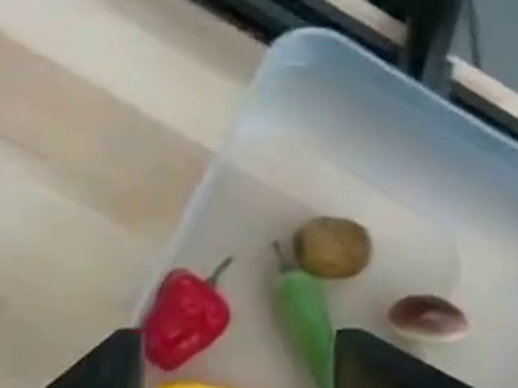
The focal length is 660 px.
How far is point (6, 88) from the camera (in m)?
0.250
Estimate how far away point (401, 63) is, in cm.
26.2
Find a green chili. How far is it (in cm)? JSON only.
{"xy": [304, 322], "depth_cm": 24.5}
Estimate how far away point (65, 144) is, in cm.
25.1
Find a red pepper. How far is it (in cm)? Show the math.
Position in the image: (185, 314)
Edge pixels: (162, 368), (207, 280)
Size in the image = sqrt((207 - 162)^2 + (368 - 280)^2) = 99 px
Physical size ≈ 3.5 cm
Depth = focal length * physical size / size in the image = 660 * 3.5 / 99 = 23.3 cm
